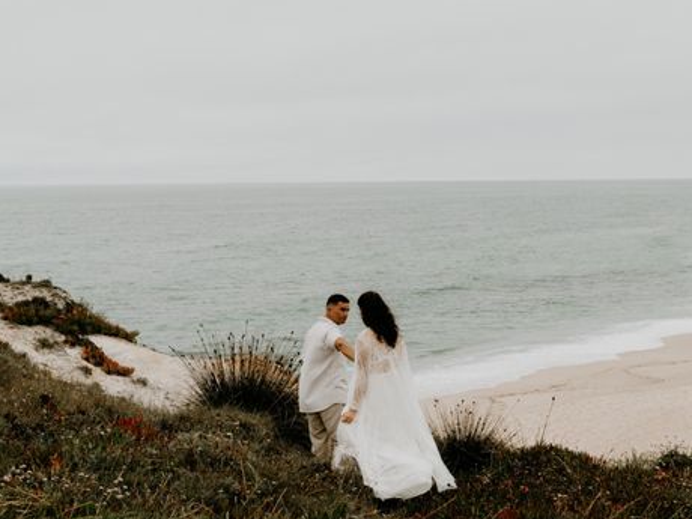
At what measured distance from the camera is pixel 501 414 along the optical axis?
1663 centimetres

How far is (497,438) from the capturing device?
33.4ft

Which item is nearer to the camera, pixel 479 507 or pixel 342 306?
pixel 479 507

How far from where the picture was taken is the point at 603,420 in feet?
52.0

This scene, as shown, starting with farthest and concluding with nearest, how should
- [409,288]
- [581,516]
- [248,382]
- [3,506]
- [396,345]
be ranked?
[409,288]
[248,382]
[396,345]
[581,516]
[3,506]

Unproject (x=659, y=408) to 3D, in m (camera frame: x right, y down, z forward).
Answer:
(6.59, 3.13, 16.57)

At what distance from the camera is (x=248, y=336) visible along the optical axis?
3129 cm

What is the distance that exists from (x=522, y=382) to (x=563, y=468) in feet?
41.9

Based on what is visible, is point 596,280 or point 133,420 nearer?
point 133,420

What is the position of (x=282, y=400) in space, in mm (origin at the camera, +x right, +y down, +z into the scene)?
(-898, 2000, 11385)

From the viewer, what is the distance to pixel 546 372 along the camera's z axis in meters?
22.5

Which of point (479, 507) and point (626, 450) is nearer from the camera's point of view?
point (479, 507)

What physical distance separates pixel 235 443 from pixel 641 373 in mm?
15887

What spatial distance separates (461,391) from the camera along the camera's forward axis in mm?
20790

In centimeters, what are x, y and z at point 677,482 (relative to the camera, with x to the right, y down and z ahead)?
(340, 229, 808)

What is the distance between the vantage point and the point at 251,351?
11.8 meters

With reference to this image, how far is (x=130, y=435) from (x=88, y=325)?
10.5m

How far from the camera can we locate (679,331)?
28.6 metres

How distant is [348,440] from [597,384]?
13309 millimetres

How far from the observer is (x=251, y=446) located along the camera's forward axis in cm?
876

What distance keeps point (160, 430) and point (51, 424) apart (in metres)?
1.22

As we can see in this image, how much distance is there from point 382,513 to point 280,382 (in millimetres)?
4458

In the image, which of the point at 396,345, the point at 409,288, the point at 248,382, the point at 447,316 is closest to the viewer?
the point at 396,345
